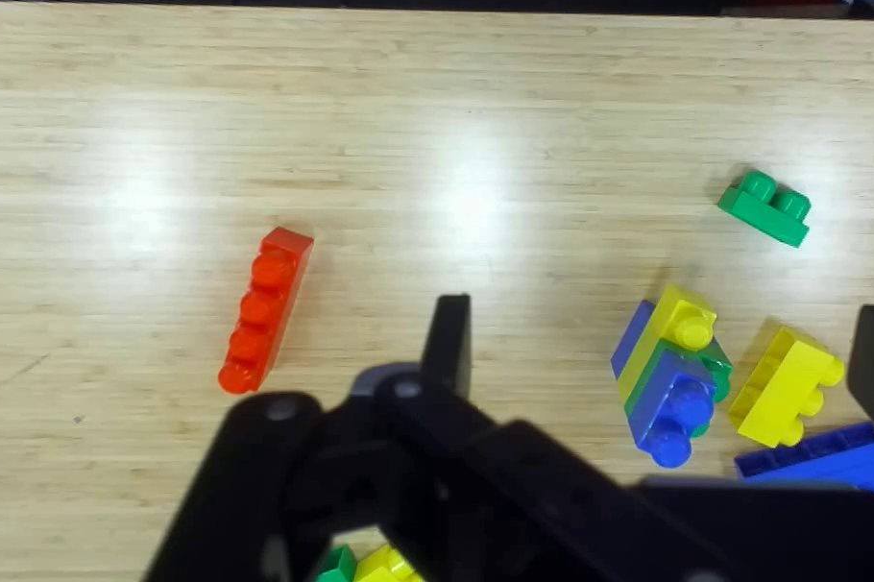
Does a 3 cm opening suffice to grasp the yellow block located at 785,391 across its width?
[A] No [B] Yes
[A] No
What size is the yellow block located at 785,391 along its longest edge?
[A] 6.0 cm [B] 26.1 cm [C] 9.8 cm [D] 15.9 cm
[C] 9.8 cm
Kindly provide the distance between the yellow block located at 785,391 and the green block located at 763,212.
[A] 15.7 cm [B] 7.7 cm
[A] 15.7 cm
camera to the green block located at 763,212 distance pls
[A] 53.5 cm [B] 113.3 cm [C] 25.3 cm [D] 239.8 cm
[A] 53.5 cm
